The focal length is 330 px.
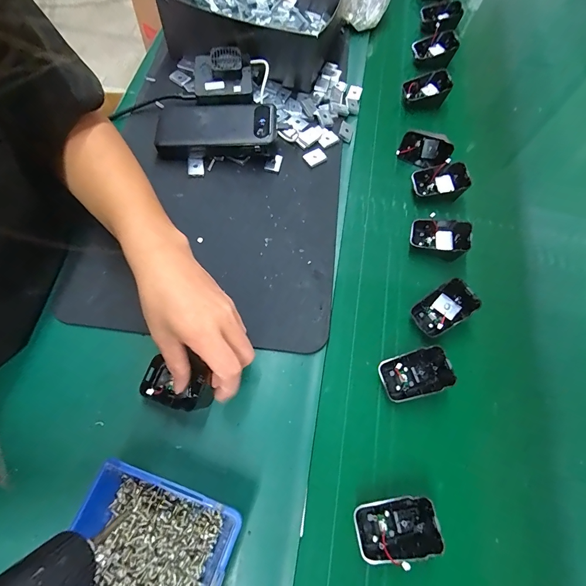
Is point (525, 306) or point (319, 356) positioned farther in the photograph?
point (525, 306)

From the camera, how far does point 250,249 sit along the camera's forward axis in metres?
0.400

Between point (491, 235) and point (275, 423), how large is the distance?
1.238 ft

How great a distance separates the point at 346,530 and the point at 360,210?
36.4 centimetres

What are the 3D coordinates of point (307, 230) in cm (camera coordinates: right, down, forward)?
(1.9, -7.9, 41.6)

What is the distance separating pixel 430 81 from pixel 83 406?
2.090ft

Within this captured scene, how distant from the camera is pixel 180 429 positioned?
1.064 feet

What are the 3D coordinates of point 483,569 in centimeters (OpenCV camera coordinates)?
(17.3, 25.0, 30.0)

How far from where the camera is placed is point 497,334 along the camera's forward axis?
1.322 feet

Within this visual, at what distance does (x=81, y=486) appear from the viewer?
0.959 feet

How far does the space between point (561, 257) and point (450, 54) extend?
0.365 meters

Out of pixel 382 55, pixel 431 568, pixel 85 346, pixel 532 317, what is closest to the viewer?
pixel 431 568

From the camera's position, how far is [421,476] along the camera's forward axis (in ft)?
1.081

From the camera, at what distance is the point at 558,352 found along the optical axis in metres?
0.393

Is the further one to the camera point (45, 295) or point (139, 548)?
point (45, 295)

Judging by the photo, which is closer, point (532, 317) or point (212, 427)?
point (212, 427)

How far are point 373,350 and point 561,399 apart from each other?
0.221 metres

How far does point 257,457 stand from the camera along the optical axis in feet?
1.047

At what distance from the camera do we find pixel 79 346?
1.135 ft

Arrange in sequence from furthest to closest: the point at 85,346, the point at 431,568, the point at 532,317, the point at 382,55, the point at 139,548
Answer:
the point at 382,55 → the point at 532,317 → the point at 85,346 → the point at 431,568 → the point at 139,548

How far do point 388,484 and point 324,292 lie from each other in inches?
8.08

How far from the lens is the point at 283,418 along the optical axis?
0.333 m

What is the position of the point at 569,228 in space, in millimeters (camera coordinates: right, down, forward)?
(373, -87, 447)
